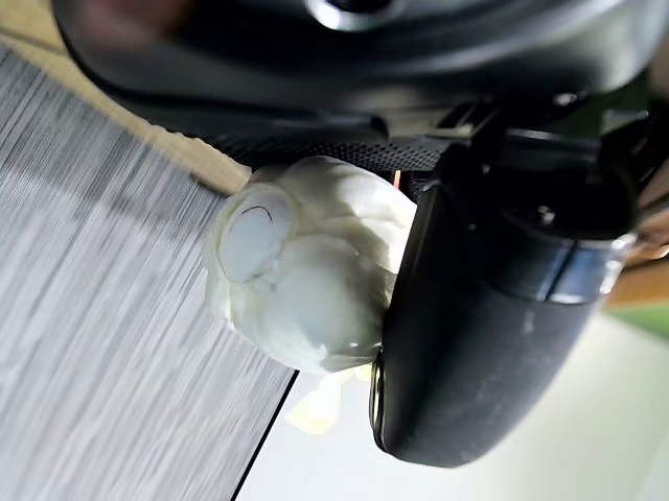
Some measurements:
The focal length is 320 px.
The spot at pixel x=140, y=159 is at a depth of 794 mm.
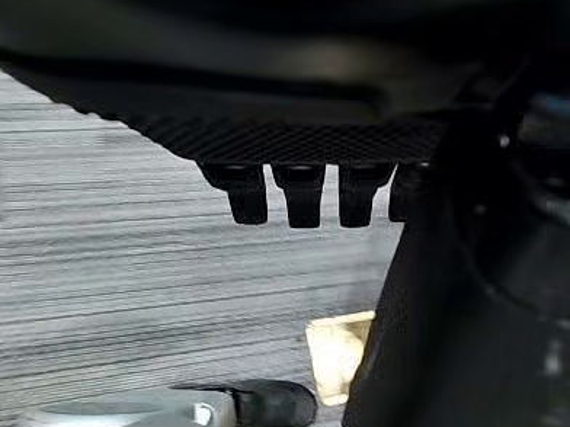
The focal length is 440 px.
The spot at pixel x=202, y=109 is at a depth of 65 mm.
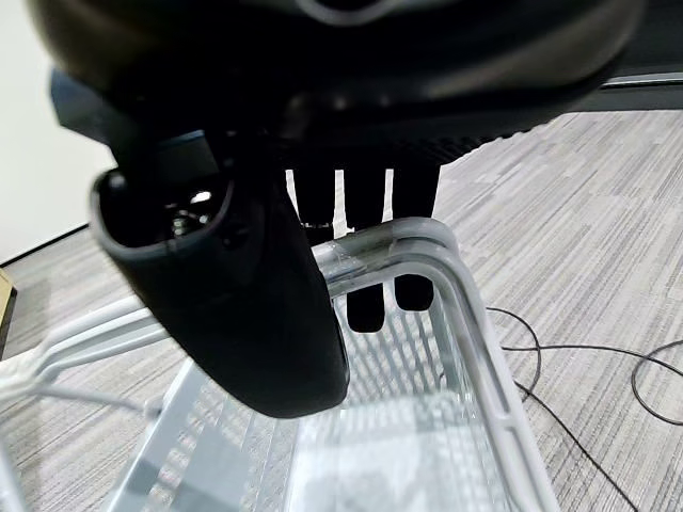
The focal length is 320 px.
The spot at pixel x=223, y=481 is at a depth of 255 mm.
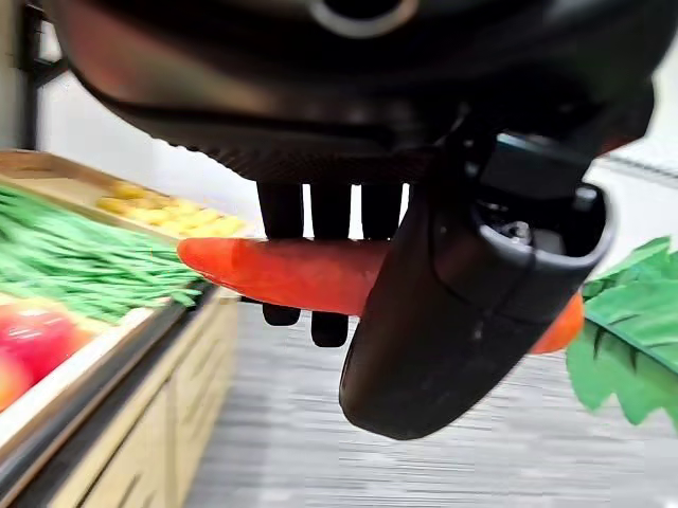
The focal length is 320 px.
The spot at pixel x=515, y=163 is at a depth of 53 mm.
